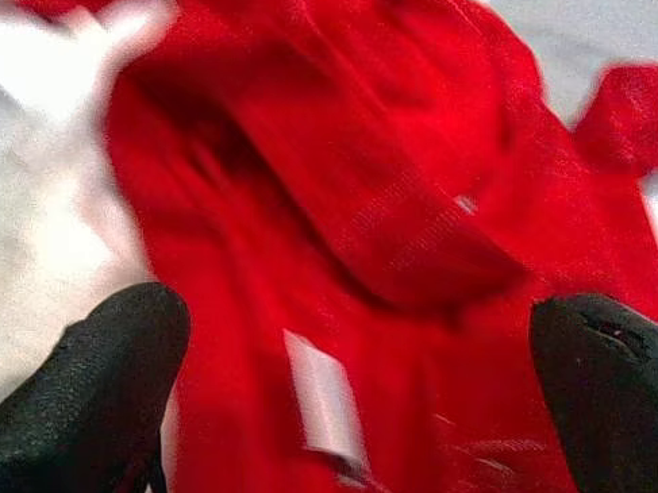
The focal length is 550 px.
The distance from the camera to the red garment at (388, 216) is 141 millimetres.
The spot at (358, 118) has a depth from the camera of 155 millimetres.
The depth of the spot at (230, 323) is 144 millimetres.
The depth at the spot at (377, 91) is 185 millimetres.
The z-distance from the camera to the spot at (477, 354) is 129 millimetres.
The real-world distance between the spot at (230, 323) and the red garment at (388, 216) is approximately 50 millimetres.
The spot at (406, 472) sits 118 millimetres from the camera.
The z-distance from the camera to the spot at (212, 287) is 154 millimetres.
